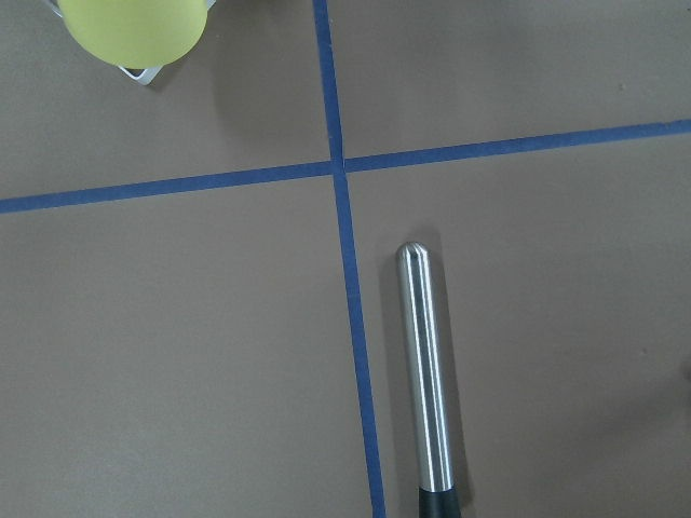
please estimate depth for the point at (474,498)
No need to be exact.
Maybe 0.37 meters.

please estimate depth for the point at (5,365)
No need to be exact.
Maybe 0.36 meters.

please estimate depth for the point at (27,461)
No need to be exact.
Maybe 0.37 meters.

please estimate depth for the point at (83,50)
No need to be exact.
Maybe 0.35 meters.

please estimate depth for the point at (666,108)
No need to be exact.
Maybe 0.36 meters.

